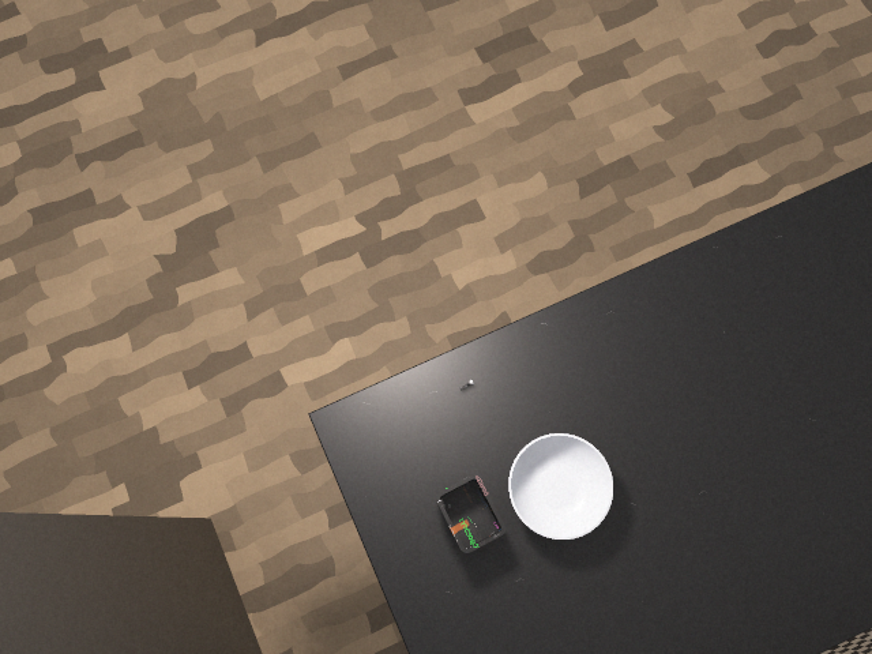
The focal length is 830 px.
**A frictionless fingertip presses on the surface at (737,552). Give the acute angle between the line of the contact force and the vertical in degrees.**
About 0 degrees

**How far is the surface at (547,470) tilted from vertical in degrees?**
About 87 degrees

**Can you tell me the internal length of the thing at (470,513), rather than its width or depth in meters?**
About 0.076 meters

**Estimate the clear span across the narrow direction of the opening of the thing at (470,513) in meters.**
About 0.055 meters

